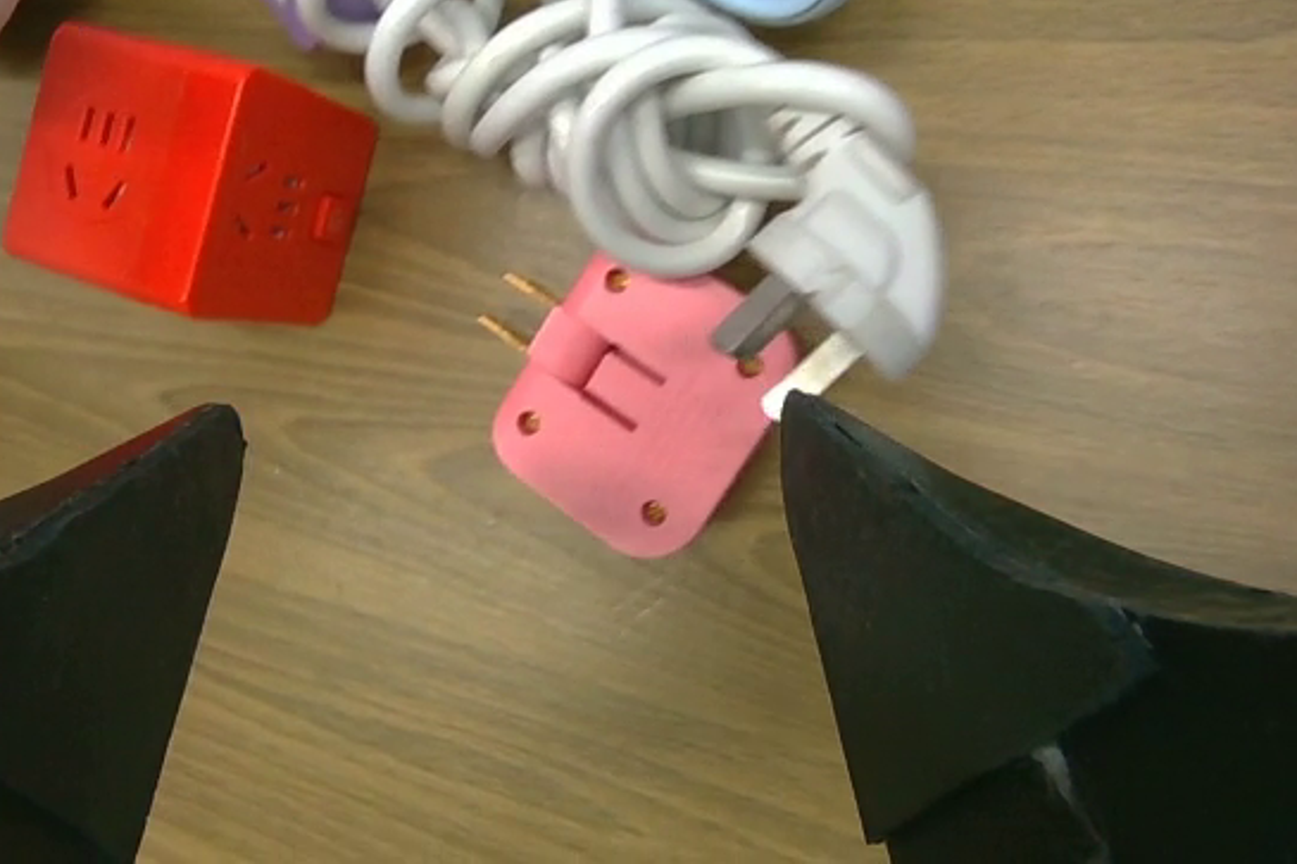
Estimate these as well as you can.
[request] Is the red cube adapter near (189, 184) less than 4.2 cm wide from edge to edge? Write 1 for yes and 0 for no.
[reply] 0
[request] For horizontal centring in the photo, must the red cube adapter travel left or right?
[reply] Right
